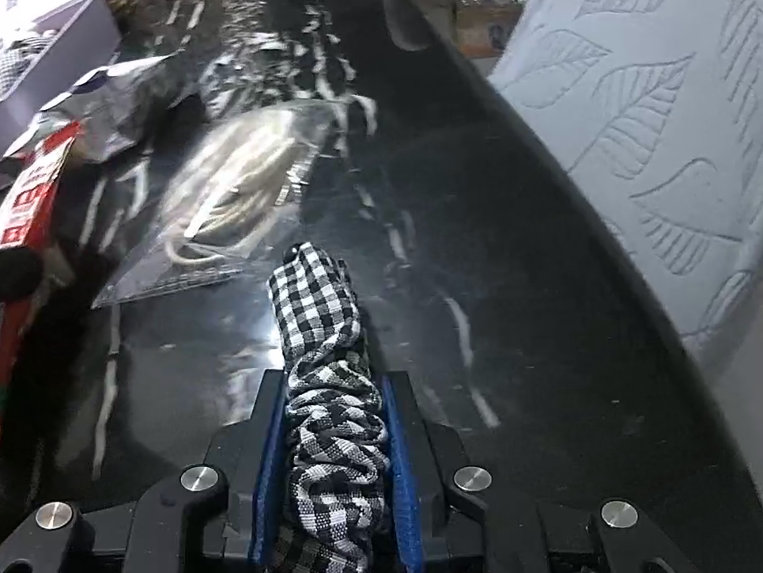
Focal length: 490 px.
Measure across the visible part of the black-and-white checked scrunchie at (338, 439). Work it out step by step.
Actual size: about 2.2 cm
Edge pixels: (286, 418), (382, 417)
Size in pixels = sqrt((382 - 286)^2 + (418 - 417)^2) = 96 px
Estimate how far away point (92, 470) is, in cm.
13.5
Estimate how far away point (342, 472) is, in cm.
9.3
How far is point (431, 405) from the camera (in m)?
0.131
